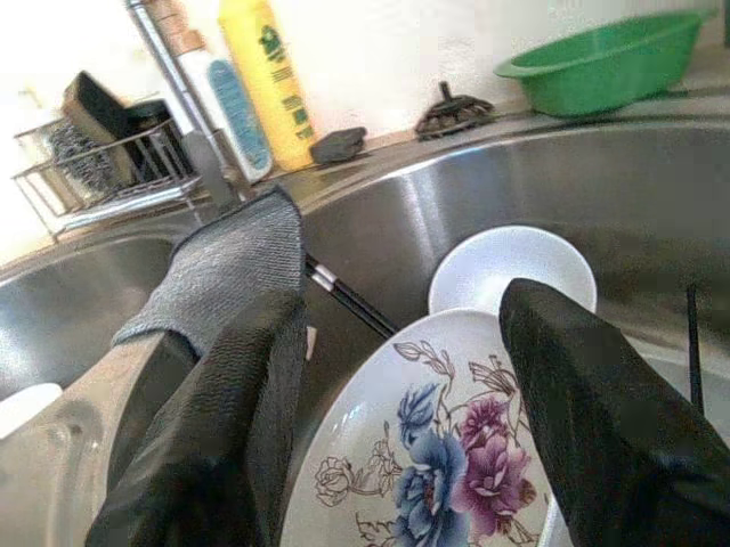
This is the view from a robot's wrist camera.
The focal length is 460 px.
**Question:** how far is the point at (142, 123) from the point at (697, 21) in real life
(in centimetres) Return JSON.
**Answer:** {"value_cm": 47.9}

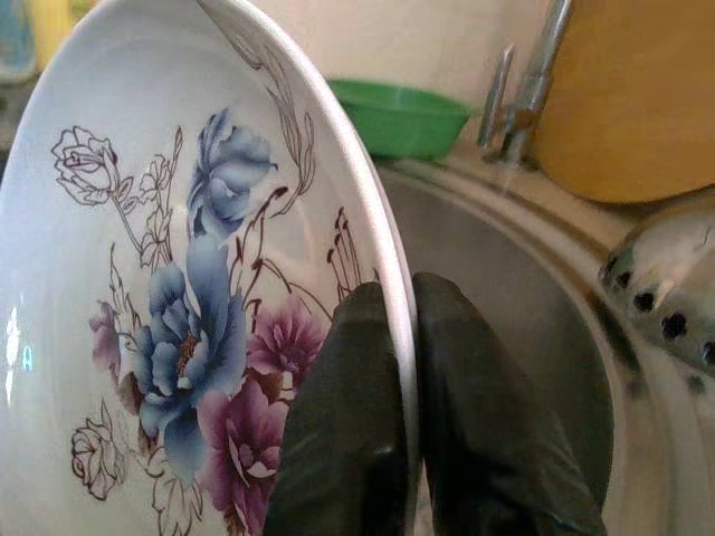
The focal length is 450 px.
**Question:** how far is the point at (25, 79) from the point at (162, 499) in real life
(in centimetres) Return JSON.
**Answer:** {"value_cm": 38.4}

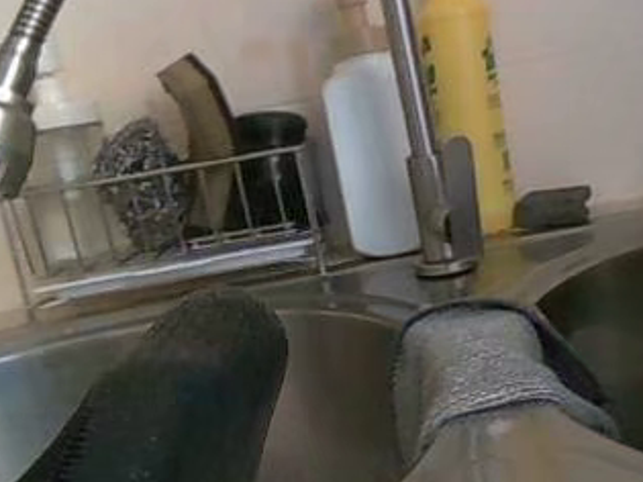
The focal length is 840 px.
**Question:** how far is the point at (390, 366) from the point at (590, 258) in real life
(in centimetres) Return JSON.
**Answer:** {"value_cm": 15.0}

